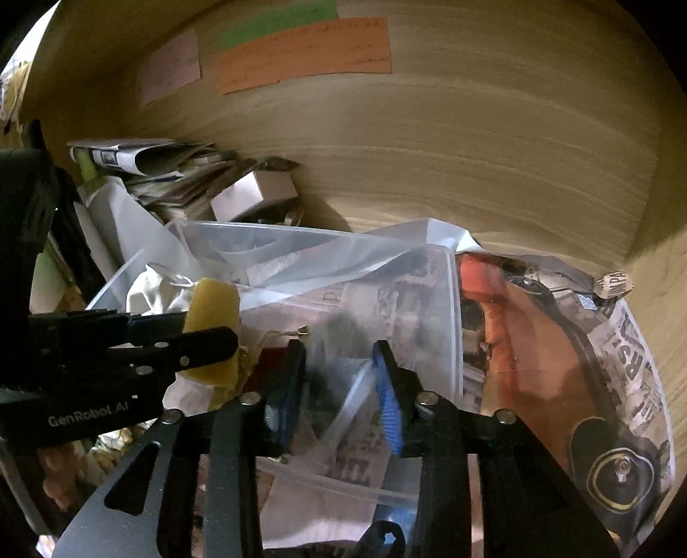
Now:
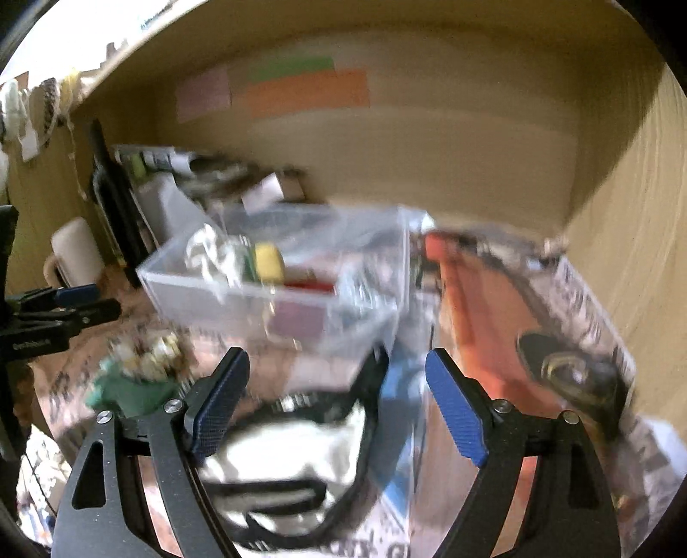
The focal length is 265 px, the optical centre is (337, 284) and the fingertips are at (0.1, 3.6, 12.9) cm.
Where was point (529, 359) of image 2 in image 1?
[577, 470]
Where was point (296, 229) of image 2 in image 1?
[283, 251]
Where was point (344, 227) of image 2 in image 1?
[350, 249]
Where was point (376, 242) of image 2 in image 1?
[396, 269]
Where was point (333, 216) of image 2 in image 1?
[334, 237]
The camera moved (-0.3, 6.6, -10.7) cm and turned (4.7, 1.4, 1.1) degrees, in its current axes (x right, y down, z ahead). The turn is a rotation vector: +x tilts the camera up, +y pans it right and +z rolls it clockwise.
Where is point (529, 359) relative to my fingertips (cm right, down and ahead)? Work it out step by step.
Same point in image 1: (577, 470)
Lens distortion: too large to triangulate
Depth by eye: about 19.8 cm
Right of the camera: about 18.4 cm
Down from the camera: about 7.2 cm
Offset = (right, down, depth) - fingertips = (18.4, 7.2, 19.8) - (0.1, 3.6, 12.9) = (18.3, 3.6, 6.9) cm
Is that point where the fingertips would close? no
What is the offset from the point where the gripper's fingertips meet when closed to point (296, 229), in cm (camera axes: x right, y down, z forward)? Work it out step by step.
Same point in image 1: (283, 251)
Lens distortion: small
Without the rotation = (283, 251) rotated by (-4.7, -1.4, -1.1) degrees = (276, 274)
Disparity in y = 274 - 229 = 45 px
Pixels from centre = 274 - 284 = -10 px
Depth = (focal length * move down - pixels from centre * move ahead) / disparity = (265 * 6.6 - (-10) * (-10.7)) / 45 = (1749 - 107) / 45 = 1642 / 45 = 36.5 cm
Right of the camera: about -5.7 cm
Down from the camera: about -7.7 cm
Offset = (right, down, depth) - fingertips = (-5.7, -7.7, 36.5) - (0.1, 3.6, 12.9) = (-5.8, -11.3, 23.6) cm
Is that point where the fingertips would close? no
